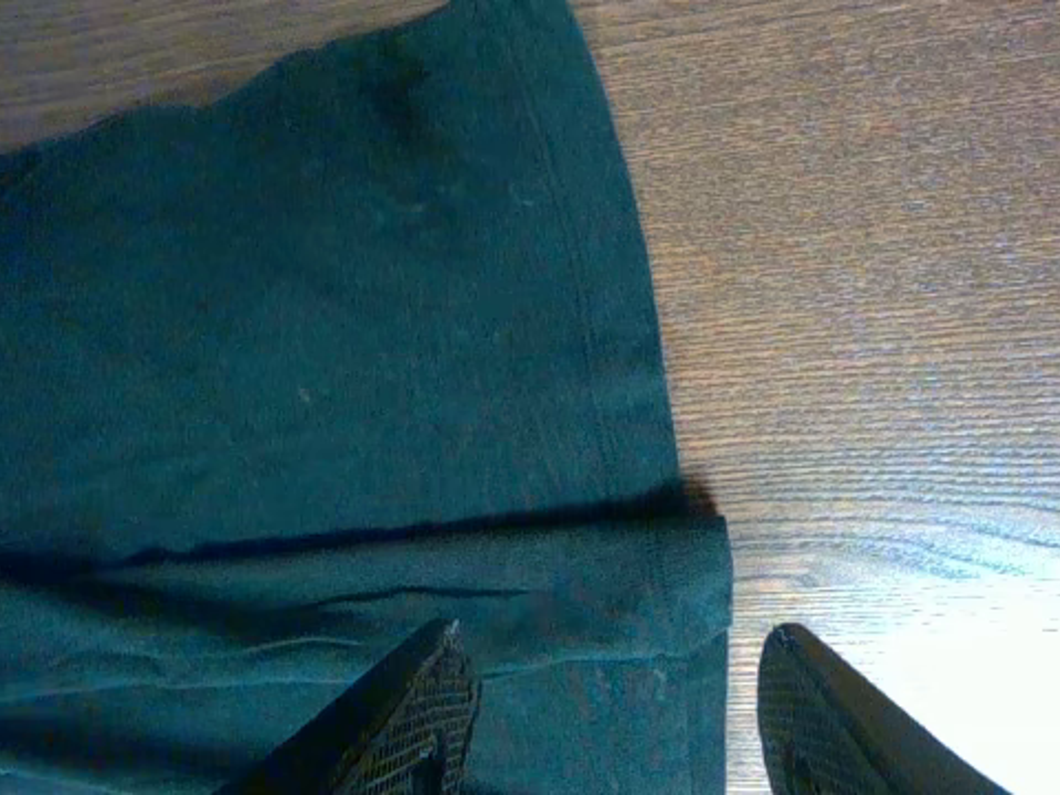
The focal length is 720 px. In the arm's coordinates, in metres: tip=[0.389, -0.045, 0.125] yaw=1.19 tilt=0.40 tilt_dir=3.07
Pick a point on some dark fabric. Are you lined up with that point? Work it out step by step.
Dark fabric: at (292, 394)
Spot straight below the gripper: (669, 484)
Offset right in the picture ≈ -0.128 m
Offset up in the picture ≈ 0.027 m
Picture right, in the arm's axes = (cos(yaw), sin(yaw)) = (cos(1.19), sin(1.19)) = (0.372, 0.928)
Picture up, in the arm's axes = (-sin(yaw), cos(yaw)) = (-0.928, 0.372)
Move = offset right × picture right + offset up × picture up = -0.128 × (0.372, 0.928) + 0.027 × (-0.928, 0.372) = (-0.073, -0.109) m
Target = tip + move = (0.389, -0.045) + (-0.073, -0.109) = (0.316, -0.154) m
Length of the move = √((-0.073)² + (-0.109)²) = 0.131 m
Lined up (within 0.02 m)? 0.131 ≥ 0.02, so no
